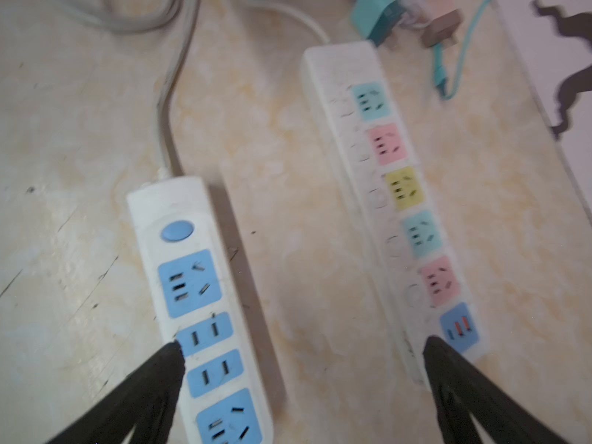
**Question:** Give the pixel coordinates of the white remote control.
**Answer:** I can't spot any white remote control.

